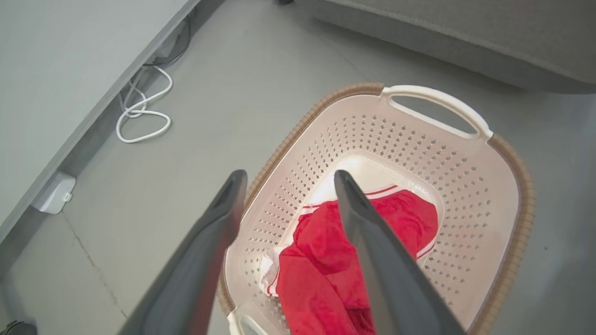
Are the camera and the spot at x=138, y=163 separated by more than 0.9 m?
No.
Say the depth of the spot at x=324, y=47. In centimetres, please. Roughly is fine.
The spot at x=324, y=47 has a depth from the camera of 49 cm.
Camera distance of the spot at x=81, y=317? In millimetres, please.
Along the camera's viewing axis, the spot at x=81, y=317 is 407 mm out.
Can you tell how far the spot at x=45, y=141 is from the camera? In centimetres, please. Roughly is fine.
From the viewpoint of this photo, the spot at x=45, y=141 is 43 cm away.
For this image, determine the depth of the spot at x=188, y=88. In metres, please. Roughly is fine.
The camera is separated from the spot at x=188, y=88 by 0.54 m.
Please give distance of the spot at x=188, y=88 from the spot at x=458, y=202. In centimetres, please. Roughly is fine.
The distance of the spot at x=188, y=88 from the spot at x=458, y=202 is about 58 cm.
